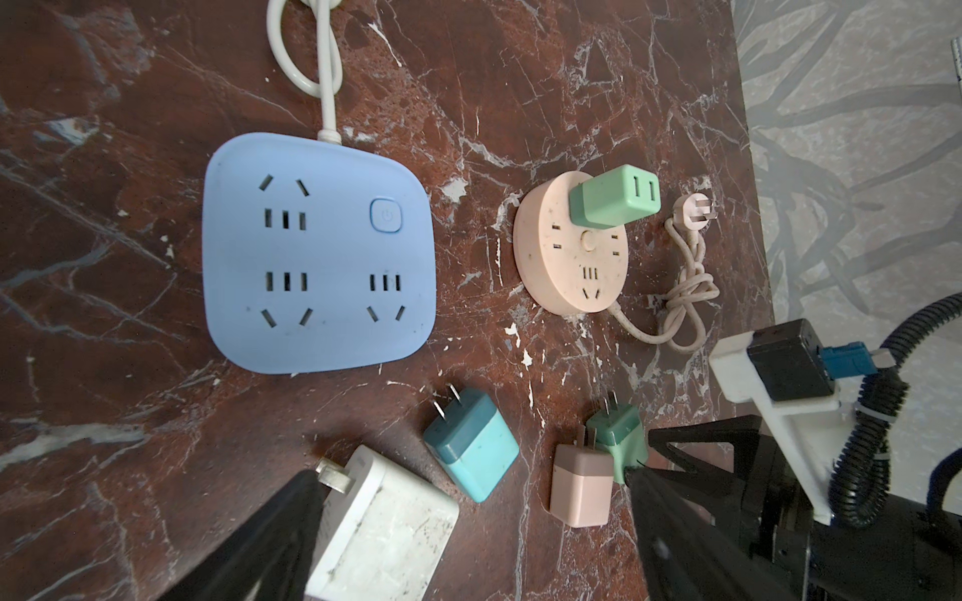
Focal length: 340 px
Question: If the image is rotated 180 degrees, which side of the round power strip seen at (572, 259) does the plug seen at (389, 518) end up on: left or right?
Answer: right

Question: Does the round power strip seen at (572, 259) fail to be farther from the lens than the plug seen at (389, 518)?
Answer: no

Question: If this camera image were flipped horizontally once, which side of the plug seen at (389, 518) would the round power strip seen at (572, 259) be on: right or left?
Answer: left

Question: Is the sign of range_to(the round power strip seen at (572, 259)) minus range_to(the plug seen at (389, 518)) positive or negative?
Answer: positive

